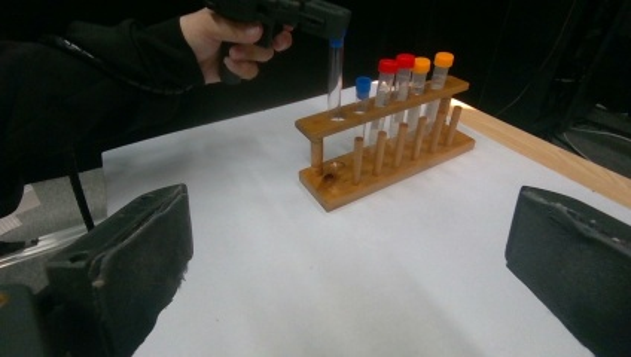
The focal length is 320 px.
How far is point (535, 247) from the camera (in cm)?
7.6
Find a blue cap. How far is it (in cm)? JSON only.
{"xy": [362, 82], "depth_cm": 34.2}
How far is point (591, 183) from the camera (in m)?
0.41
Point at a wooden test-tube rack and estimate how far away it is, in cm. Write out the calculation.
Position in the image: (343, 179)
Edges: (311, 165), (457, 122)
Apparent span = √((457 - 311)² + (165 - 122)²) = 152 px
Actual span ≈ 19.3 cm
Depth = focal length · actual span / apparent span = 320 · 19.3 / 152 = 40.6 cm
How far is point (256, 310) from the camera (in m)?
0.27
